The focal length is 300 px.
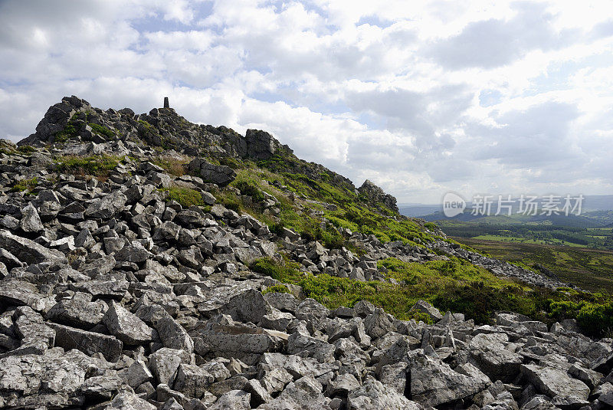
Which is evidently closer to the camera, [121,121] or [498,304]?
[498,304]

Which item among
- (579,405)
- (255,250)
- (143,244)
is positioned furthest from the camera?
(255,250)

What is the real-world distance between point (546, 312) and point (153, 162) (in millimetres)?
32532

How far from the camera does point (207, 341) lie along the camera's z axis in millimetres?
8391

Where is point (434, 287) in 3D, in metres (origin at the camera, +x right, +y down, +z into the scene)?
(9.19, 5.91, 21.30)

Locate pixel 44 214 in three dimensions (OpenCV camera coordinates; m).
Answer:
(-13.00, 0.49, 14.69)

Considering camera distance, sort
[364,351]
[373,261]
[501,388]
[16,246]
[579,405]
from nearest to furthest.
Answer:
1. [579,405]
2. [501,388]
3. [364,351]
4. [16,246]
5. [373,261]

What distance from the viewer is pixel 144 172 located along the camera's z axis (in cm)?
2516

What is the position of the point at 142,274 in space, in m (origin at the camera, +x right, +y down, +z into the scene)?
(-6.92, 2.94, 12.45)

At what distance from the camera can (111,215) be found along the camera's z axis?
16.6 metres

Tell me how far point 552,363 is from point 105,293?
502 inches

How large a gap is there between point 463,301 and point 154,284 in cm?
1658

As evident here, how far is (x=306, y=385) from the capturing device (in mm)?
6250

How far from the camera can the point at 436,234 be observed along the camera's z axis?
74750mm

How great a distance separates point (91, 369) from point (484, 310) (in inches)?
702

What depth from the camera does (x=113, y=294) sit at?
368 inches

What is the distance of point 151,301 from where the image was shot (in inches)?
387

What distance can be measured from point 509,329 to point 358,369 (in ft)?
26.1

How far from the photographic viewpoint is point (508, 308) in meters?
16.5

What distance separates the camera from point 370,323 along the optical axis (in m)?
10.7

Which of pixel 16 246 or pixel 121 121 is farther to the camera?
pixel 121 121

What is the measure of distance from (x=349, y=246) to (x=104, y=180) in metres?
21.3
